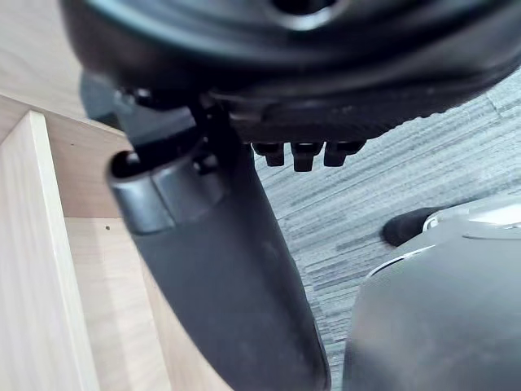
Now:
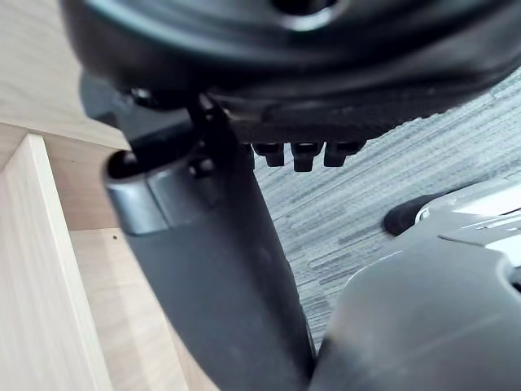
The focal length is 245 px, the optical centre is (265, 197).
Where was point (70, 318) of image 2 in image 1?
[59, 307]
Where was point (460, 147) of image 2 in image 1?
[463, 162]
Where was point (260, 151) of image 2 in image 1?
on the gripper
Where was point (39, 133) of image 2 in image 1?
[41, 110]
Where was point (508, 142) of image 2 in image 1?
[511, 161]
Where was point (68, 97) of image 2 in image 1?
[76, 77]
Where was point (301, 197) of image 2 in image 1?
[301, 201]
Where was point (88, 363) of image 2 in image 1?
[74, 356]
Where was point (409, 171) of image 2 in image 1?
[412, 182]
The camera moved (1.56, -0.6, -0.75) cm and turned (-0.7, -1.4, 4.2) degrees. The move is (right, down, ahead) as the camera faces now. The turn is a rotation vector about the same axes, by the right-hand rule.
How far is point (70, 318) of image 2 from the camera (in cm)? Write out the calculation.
In image 1: (59, 307)
Lens distortion: small
Without the rotation = (59, 307) rotated by (0.7, 1.4, -4.2) degrees = (78, 316)
Disparity in x = 78 - 70 = 8 px, too small to triangulate
Depth ≈ 28.4 cm
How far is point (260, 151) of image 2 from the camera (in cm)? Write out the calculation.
In image 1: it moves with the camera, so can't triangulate
Depth ≈ 11.3 cm
